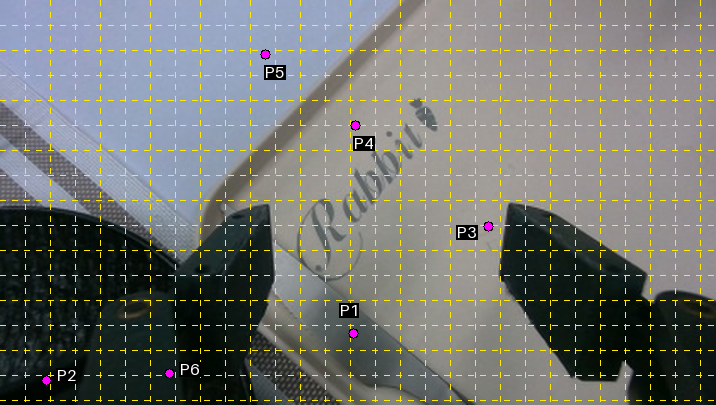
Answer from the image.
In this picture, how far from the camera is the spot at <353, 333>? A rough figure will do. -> about 154 millimeters
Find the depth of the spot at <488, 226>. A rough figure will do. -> about 170 millimeters
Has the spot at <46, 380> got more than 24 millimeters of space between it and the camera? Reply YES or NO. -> YES
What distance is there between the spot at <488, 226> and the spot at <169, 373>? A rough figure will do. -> about 149 millimeters
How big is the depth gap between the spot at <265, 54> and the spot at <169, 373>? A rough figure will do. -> about 157 millimeters
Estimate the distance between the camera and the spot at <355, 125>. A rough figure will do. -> about 188 millimeters
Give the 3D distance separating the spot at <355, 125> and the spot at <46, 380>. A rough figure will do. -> about 154 millimeters
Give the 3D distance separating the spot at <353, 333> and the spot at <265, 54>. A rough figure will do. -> about 157 millimeters
